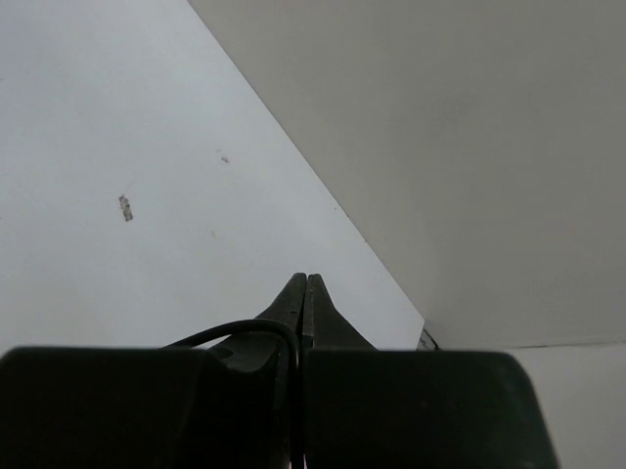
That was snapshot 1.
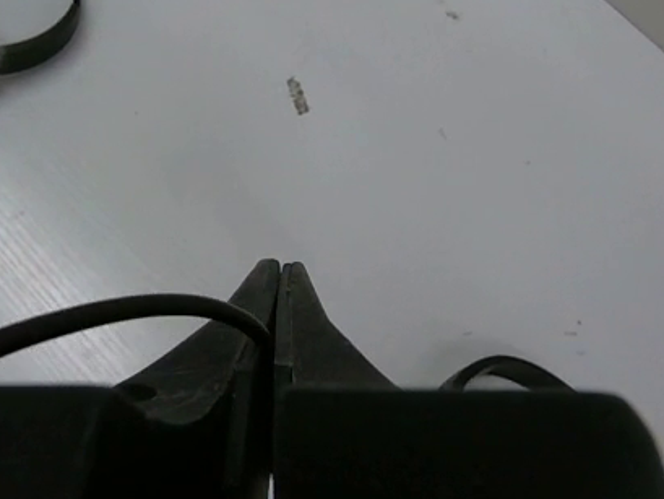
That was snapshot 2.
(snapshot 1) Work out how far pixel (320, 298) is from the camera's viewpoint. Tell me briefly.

It's 114 millimetres away.

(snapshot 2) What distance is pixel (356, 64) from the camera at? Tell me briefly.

Approximately 482 millimetres.

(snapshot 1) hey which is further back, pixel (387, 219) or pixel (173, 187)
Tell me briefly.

My answer is pixel (387, 219).

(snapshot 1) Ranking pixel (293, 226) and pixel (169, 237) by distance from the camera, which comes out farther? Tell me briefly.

pixel (293, 226)

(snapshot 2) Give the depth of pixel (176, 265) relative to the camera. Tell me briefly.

Looks like 397 millimetres.

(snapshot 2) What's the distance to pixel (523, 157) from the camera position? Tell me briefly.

499 millimetres or so.

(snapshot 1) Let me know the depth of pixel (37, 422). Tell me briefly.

Its depth is about 30 millimetres.

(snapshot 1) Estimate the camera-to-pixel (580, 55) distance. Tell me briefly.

I'd say 417 millimetres.

